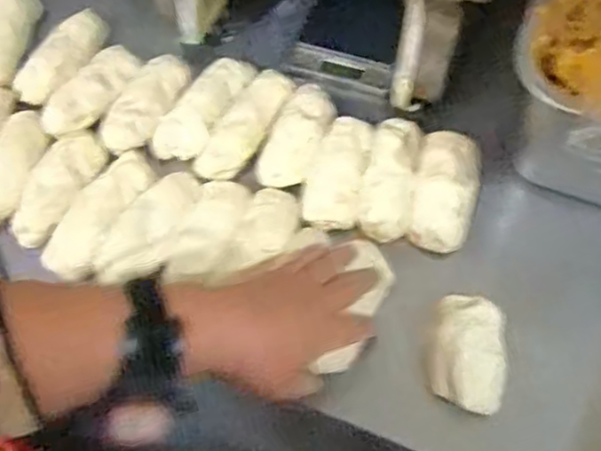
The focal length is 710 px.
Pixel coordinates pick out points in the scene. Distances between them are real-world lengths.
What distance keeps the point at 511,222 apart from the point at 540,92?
175mm

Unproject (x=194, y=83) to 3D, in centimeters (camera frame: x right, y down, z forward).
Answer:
(-9.8, -13.2, 67.0)

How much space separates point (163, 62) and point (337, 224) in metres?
0.236

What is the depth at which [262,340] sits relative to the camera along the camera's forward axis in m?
0.477

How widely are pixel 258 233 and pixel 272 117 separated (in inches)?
4.62

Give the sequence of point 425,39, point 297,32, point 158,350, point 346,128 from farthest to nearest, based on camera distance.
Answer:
1. point 297,32
2. point 346,128
3. point 425,39
4. point 158,350

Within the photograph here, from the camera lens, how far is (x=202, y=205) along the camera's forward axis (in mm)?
618

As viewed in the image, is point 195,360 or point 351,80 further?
point 351,80

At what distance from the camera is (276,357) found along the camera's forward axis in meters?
0.481

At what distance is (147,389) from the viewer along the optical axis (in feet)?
1.467

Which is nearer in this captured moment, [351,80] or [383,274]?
[383,274]

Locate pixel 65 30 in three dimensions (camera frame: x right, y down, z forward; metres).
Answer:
(-0.227, -0.188, 0.700)

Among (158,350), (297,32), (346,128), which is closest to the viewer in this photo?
(158,350)

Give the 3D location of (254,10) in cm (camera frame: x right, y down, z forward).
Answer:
(-4.8, -22.4, 74.2)

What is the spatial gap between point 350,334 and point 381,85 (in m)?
0.268

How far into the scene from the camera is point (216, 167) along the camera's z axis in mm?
642

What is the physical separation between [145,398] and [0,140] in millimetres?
323

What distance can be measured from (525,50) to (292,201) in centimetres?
22.9

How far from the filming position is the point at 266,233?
23.55 inches

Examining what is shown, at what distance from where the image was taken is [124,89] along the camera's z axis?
675 millimetres

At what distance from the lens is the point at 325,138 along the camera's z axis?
63.3 cm

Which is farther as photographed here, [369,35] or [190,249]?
[369,35]

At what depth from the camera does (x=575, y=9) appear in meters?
0.628
